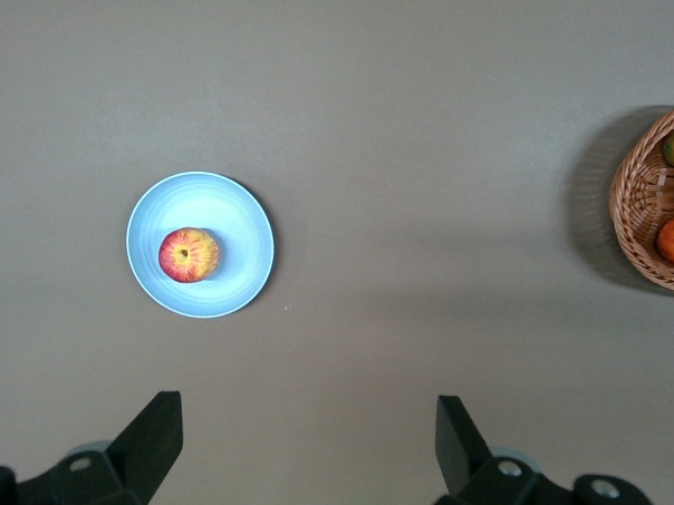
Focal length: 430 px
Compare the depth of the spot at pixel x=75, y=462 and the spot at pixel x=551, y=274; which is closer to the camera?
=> spot at pixel x=75, y=462
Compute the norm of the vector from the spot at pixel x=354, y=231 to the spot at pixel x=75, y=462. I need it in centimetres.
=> 51.2
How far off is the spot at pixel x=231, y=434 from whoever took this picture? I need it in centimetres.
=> 65.0
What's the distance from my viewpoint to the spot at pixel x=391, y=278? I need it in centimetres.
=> 61.2
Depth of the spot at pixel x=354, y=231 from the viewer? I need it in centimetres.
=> 60.2
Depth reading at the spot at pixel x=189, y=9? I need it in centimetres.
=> 55.7
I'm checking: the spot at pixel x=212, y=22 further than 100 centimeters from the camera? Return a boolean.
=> False
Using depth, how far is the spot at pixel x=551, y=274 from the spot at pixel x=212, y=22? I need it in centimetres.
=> 57.4
